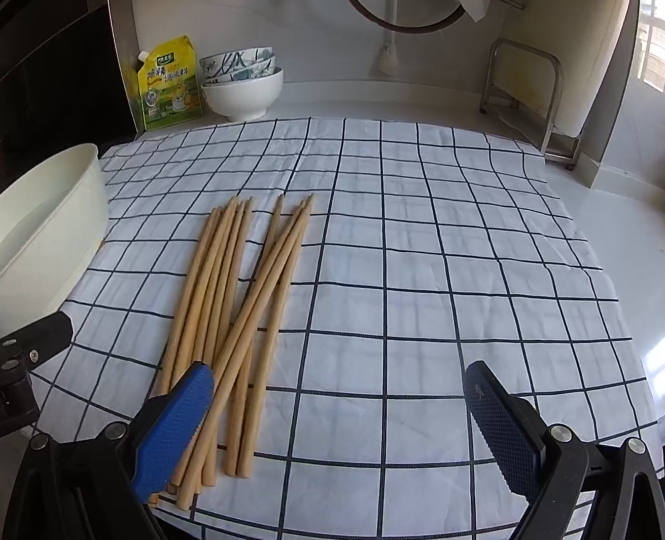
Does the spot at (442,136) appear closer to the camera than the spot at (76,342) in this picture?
no

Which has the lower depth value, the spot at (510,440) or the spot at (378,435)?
the spot at (510,440)

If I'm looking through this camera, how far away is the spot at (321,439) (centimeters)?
around 14.3 centimetres

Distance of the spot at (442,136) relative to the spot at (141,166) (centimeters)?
around 41.5 centimetres

